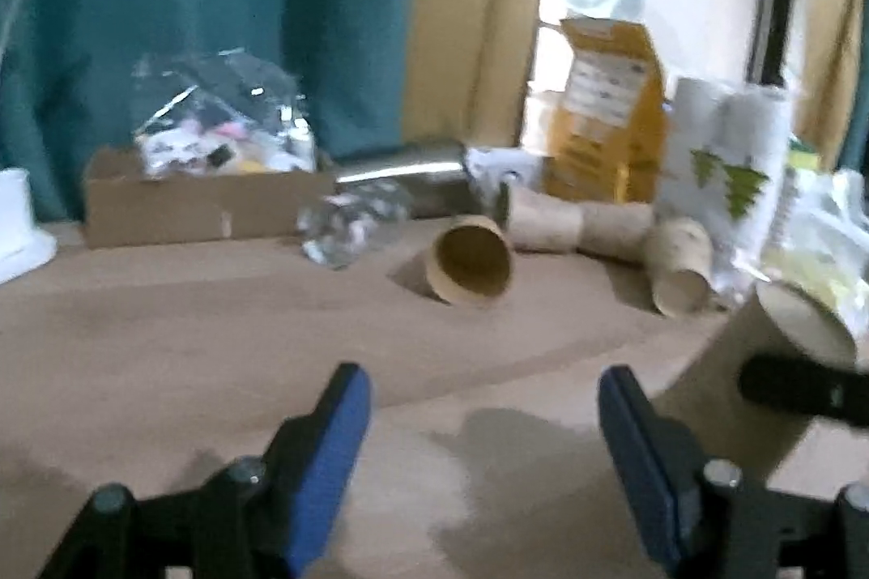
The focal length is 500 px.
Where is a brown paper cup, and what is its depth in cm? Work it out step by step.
Location: (467, 264)
Opposite edges: (424, 260), (511, 260)
Apparent size = 511 − 424 = 87 px
Physical size ≈ 7.1 cm
Depth = focal length × physical size ÷ apparent size = 500 × 7.1 ÷ 87 = 40.8 cm
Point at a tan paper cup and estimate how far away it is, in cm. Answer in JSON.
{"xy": [679, 249], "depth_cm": 42.5}
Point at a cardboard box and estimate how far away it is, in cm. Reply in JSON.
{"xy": [129, 209], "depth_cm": 37.5}
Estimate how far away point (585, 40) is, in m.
0.56
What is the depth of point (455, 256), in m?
0.42
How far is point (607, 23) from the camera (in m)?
0.50
